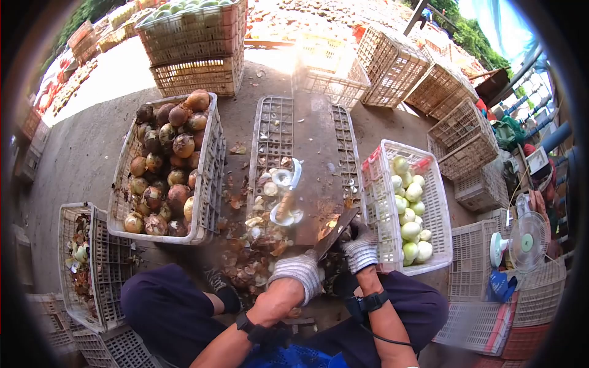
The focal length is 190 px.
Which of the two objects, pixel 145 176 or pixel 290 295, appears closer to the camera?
pixel 290 295

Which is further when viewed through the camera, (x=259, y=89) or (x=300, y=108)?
(x=259, y=89)

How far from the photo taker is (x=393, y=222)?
1.833 feet

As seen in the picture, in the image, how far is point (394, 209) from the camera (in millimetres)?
560

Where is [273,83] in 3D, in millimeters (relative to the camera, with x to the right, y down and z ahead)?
(-119, -677, 1016)

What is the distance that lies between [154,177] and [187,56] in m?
0.597

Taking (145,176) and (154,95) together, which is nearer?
(145,176)

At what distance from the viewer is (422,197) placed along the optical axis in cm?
77.1

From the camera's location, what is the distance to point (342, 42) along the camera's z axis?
0.900m

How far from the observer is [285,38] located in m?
1.155

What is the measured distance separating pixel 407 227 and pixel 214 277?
759 millimetres

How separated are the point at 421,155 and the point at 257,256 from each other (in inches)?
32.16

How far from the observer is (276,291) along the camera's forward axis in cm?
28.6

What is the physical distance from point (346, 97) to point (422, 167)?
52.2 cm

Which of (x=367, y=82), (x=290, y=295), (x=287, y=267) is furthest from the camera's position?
(x=367, y=82)

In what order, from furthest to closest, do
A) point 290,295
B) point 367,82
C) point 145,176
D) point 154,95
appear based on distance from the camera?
point 154,95, point 367,82, point 145,176, point 290,295

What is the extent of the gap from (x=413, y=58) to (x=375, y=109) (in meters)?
0.471

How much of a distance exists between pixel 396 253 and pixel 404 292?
19.9 cm

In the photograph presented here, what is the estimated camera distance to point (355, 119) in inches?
40.33

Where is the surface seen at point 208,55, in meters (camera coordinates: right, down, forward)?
(-0.393, -0.648, 0.637)

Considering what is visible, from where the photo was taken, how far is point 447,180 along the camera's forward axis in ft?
3.544

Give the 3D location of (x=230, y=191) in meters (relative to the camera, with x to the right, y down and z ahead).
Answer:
(-0.259, -0.012, 0.758)

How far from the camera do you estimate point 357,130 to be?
1003mm
